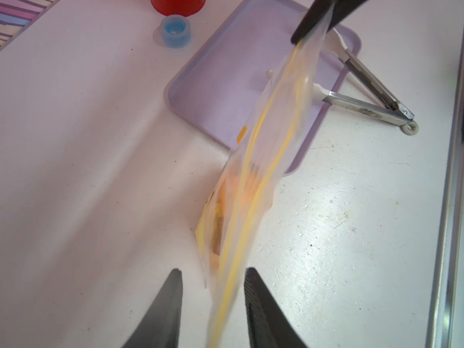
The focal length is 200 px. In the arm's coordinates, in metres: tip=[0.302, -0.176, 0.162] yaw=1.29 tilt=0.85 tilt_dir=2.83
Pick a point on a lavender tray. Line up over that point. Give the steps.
Lavender tray: at (213, 93)
Going straight down, the gripper lands at: (209, 263)
Error right in the image ≈ 0.005 m
Error up in the image ≈ 0.231 m
Image right, in the arm's axes = (cos(yaw), sin(yaw)) = (cos(1.29), sin(1.29)) = (0.277, 0.961)
Image up, in the arm's axes = (-sin(yaw), cos(yaw)) = (-0.961, 0.277)
Move = error right × image right + error up × image up = 0.005 × (0.277, 0.961) + 0.231 × (-0.961, 0.277) = (-0.221, 0.069) m
New position = tip + move = (0.302, -0.176) + (-0.221, 0.069) = (0.081, -0.107) m
Distance to move = √((-0.221)² + 0.069²) = 0.232 m
Lined up before moving (within 0.02 m)? 0.232 ≥ 0.02, so no
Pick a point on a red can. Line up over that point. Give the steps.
Red can: at (172, 7)
Going straight down, the gripper lands at: (209, 263)
Error right in the image ≈ -0.070 m
Error up in the image ≈ 0.397 m
Image right, in the arm's axes = (cos(yaw), sin(yaw)) = (cos(1.29), sin(1.29)) = (0.277, 0.961)
Image up, in the arm's axes = (-sin(yaw), cos(yaw)) = (-0.961, 0.277)
Move = error right × image right + error up × image up = -0.070 × (0.277, 0.961) + 0.397 × (-0.961, 0.277) = (-0.401, 0.043) m
New position = tip + move = (0.302, -0.176) + (-0.401, 0.043) = (-0.099, -0.133) m
Distance to move = √((-0.401)² + 0.043²) = 0.403 m
Lined up before moving (within 0.02 m)? 0.403 ≥ 0.02, so no
